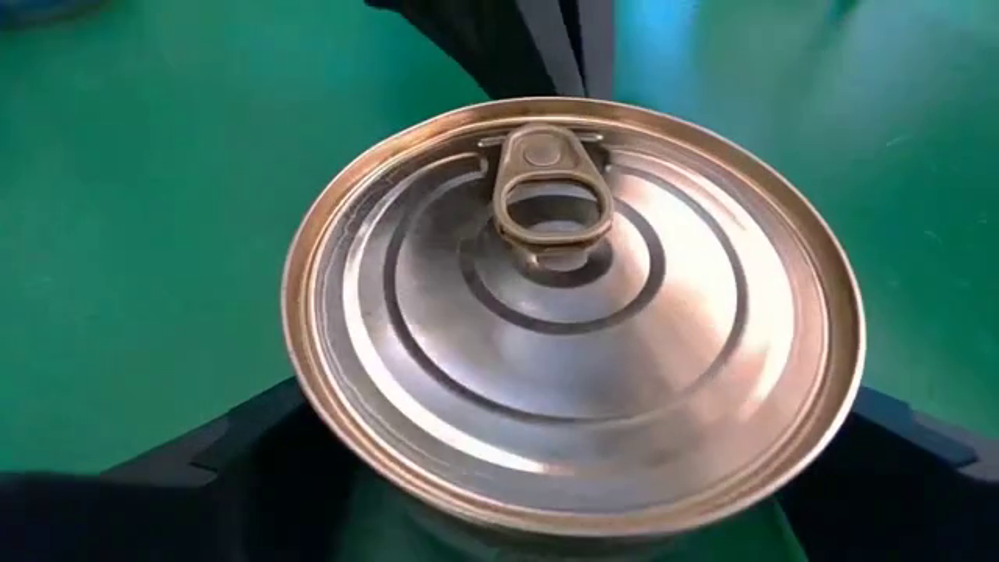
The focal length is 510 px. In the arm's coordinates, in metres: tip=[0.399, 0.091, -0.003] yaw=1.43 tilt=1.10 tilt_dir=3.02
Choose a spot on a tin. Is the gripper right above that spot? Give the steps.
Tin: pixel (570, 297)
Where the gripper would land: (558, 369)
Offset right in the image ≈ 0.000 m
Offset up in the image ≈ -0.011 m, ignoring height (the point only appears above the landing spot because of the viewpoint)
Image right, in the arm's axes = (cos(yaw), sin(yaw)) = (cos(1.43), sin(1.43)) = (0.140, 0.990)
Image up, in the arm's axes = (-sin(yaw), cos(yaw)) = (-0.990, 0.140)
Move = offset right * image right + offset up * image up = 0.000 * (0.140, 0.990) + (-0.011) * (-0.990, 0.140) = (0.011, -0.002) m
Goal = tip + move = (0.399, 0.091) + (0.011, -0.002) = (0.410, 0.089) m
Distance to move = sqrt(0.011^2 + (-0.002)^2) = 0.011 m
Lined up (within 0.02 m)? 0.011 < 0.02, so yes
